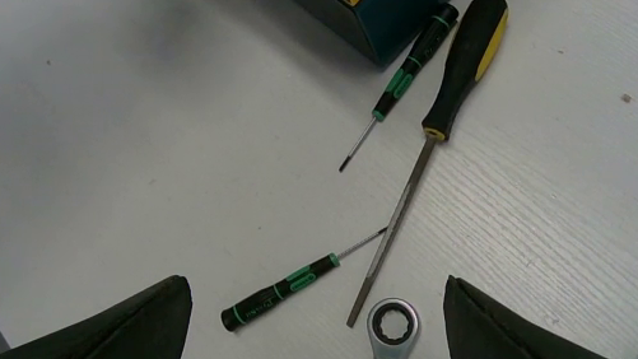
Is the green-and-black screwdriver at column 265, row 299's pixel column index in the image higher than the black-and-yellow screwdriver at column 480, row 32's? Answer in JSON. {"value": "no"}
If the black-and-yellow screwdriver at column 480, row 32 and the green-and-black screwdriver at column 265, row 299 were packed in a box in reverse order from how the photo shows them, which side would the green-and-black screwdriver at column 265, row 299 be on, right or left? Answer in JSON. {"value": "right"}
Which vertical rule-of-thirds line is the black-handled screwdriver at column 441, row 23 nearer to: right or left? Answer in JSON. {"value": "right"}
